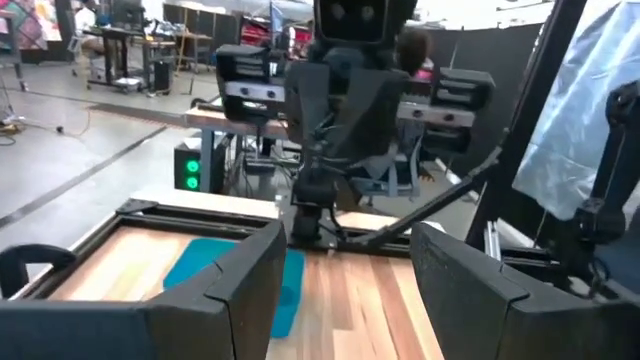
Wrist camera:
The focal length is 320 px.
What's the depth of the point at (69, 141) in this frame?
approximately 323 centimetres
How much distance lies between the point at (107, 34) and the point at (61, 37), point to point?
approximately 75 centimetres
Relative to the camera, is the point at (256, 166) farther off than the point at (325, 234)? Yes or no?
yes
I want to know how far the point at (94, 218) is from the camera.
approximately 212 centimetres
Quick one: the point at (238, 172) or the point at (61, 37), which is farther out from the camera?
the point at (61, 37)
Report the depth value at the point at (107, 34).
approximately 501 centimetres
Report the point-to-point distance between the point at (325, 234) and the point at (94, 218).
approximately 209 centimetres
